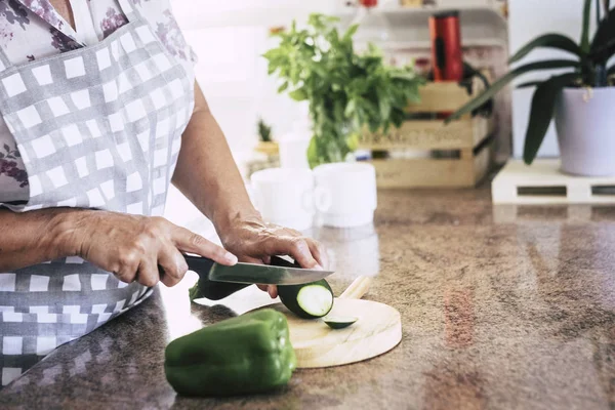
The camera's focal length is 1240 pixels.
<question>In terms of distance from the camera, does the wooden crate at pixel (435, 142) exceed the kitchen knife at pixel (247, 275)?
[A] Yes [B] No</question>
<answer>A</answer>
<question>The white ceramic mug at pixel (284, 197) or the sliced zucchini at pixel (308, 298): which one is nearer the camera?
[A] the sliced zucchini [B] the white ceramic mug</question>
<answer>A</answer>
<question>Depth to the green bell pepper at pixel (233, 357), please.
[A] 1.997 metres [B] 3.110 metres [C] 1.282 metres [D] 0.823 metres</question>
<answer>C</answer>
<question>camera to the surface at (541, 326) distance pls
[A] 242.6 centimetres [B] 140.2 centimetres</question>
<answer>B</answer>
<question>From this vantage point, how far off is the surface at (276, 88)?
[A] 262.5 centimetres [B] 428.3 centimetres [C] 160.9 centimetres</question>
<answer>A</answer>
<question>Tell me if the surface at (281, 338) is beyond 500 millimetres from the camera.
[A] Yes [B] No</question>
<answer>A</answer>
